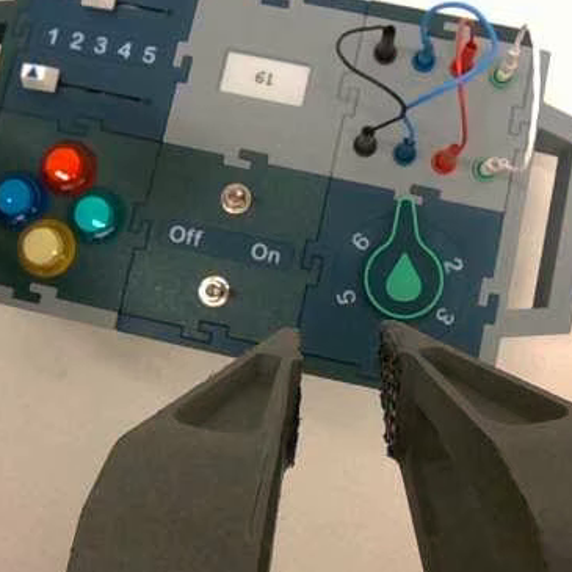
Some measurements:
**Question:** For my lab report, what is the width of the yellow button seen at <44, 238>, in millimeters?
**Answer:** 30 millimeters

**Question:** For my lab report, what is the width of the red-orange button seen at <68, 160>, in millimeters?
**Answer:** 29 millimeters

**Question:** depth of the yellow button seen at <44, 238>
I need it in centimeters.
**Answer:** 37 centimeters

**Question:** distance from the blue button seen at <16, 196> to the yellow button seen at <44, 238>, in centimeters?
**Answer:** 3 centimeters

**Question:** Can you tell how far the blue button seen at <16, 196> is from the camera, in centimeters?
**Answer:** 37 centimeters

